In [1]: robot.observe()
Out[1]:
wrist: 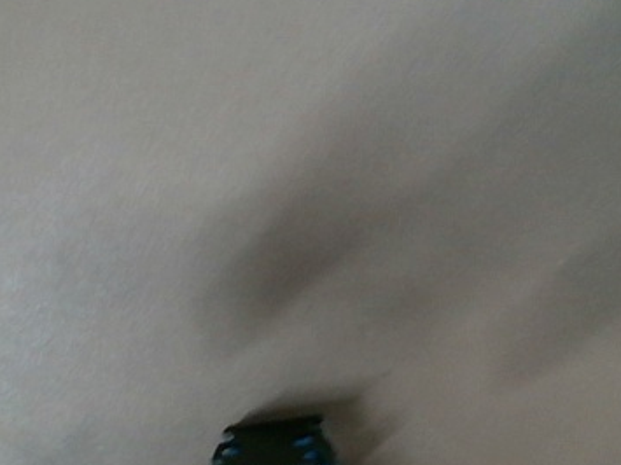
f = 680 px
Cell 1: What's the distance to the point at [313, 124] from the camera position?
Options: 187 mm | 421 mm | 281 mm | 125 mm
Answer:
187 mm
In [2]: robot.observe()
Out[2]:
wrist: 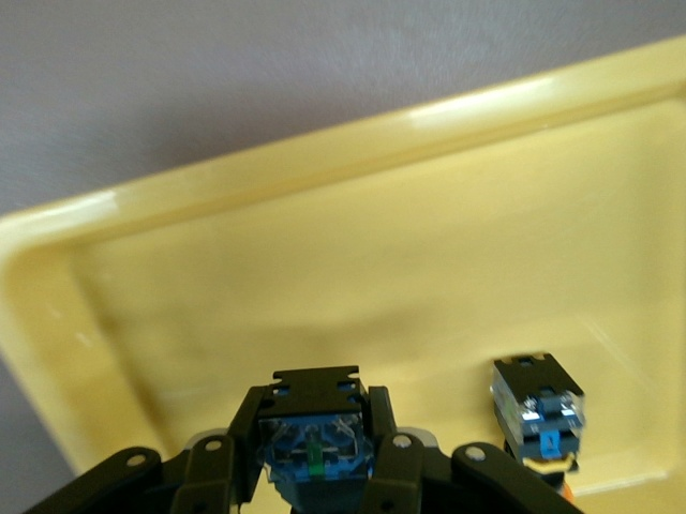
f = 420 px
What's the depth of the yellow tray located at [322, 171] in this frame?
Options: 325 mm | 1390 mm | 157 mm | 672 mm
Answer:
157 mm
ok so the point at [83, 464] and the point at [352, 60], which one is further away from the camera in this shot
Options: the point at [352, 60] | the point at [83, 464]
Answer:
the point at [83, 464]
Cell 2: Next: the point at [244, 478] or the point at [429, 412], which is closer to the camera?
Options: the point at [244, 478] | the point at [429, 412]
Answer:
the point at [244, 478]
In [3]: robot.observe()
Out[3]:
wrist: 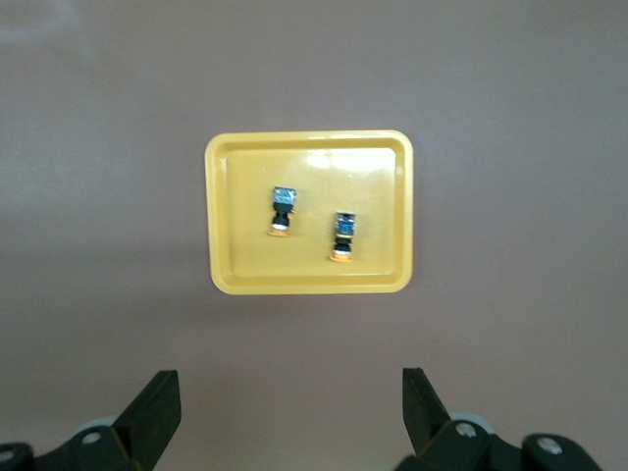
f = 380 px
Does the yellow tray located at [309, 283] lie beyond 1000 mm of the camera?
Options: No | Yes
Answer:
No
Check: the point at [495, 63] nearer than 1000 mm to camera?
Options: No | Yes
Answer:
Yes
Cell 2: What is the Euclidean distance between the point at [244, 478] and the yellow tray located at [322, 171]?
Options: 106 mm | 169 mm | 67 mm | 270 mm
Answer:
106 mm
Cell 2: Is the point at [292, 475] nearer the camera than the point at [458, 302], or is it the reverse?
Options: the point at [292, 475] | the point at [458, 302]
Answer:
the point at [292, 475]
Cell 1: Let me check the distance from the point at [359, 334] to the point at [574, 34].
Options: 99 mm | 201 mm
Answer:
99 mm
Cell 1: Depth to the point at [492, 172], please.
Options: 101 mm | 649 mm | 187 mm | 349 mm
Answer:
187 mm
